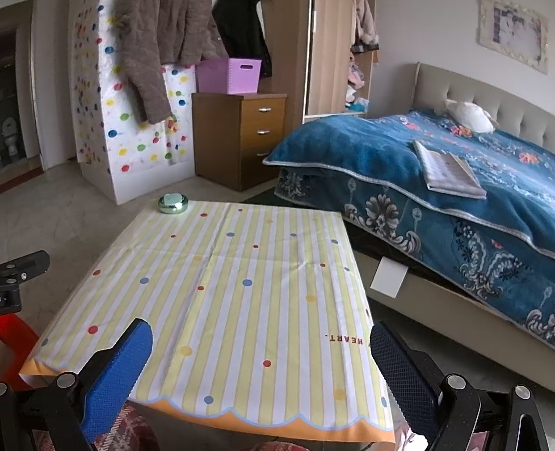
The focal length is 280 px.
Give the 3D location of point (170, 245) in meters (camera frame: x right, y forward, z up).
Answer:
(-0.189, 0.464, -0.034)

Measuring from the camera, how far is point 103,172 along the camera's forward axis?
4.665 feet

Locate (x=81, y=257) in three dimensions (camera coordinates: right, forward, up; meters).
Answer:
(-0.903, 1.032, -0.132)

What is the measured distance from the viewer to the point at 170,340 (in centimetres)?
29.5

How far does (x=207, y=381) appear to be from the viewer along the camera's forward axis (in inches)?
10.06

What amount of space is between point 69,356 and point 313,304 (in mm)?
340

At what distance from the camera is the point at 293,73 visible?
1512 millimetres

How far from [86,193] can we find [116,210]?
0.467 m

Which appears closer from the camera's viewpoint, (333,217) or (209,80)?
(333,217)

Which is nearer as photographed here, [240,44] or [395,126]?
[395,126]

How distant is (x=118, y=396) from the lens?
0.069 meters

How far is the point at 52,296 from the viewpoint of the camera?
80.9 cm

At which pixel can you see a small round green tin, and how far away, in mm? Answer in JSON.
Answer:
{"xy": [173, 203], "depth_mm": 558}

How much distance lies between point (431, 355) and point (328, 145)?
0.733 meters

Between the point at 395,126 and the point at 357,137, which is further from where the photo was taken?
the point at 395,126

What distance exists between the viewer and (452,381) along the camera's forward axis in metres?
0.063

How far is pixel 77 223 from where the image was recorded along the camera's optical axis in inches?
49.81

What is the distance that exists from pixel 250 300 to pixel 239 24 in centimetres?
173.1
